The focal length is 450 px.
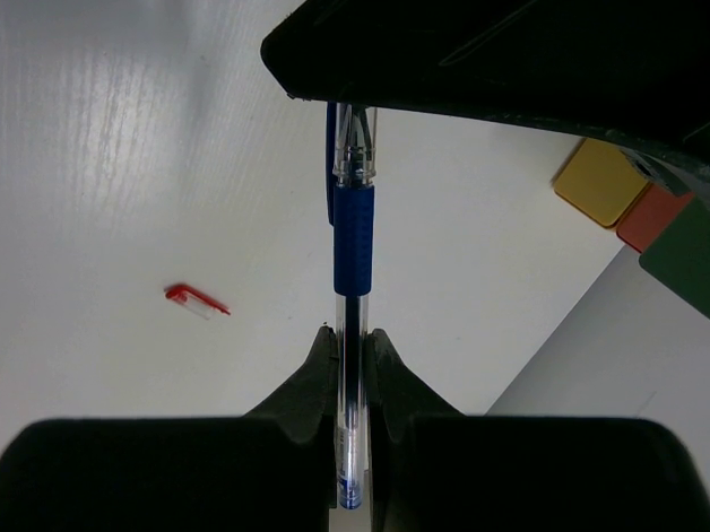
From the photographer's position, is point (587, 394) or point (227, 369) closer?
point (227, 369)

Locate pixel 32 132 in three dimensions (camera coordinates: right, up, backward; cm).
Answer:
(-14.9, 6.2, -20.6)

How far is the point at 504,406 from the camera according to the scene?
792mm

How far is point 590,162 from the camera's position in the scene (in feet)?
1.27

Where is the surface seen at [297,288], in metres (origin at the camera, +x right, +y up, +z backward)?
(-0.045, -0.018, -0.352)

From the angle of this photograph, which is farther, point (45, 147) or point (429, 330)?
point (429, 330)

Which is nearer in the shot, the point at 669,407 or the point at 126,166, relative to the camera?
the point at 126,166

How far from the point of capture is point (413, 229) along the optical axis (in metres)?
0.37

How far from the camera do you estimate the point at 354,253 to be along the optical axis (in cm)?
11.3

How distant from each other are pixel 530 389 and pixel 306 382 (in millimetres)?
752

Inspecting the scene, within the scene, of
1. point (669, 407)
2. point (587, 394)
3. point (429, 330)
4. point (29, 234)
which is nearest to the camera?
point (29, 234)

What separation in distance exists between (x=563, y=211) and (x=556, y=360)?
353 millimetres

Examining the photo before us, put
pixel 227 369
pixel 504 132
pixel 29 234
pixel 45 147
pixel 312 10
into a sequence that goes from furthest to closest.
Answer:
pixel 227 369
pixel 504 132
pixel 29 234
pixel 45 147
pixel 312 10

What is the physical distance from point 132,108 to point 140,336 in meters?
0.16

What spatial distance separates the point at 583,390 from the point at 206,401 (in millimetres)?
578

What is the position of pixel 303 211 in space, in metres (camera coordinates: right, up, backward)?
(-0.035, 0.037, -0.307)

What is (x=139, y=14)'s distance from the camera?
197 millimetres

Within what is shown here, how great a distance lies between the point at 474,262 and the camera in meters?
0.44

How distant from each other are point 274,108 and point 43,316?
0.18 metres

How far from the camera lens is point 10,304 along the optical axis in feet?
0.83

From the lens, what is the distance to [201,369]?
358 mm

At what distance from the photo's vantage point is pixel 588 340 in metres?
0.68

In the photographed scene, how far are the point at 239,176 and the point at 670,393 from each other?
0.64 m
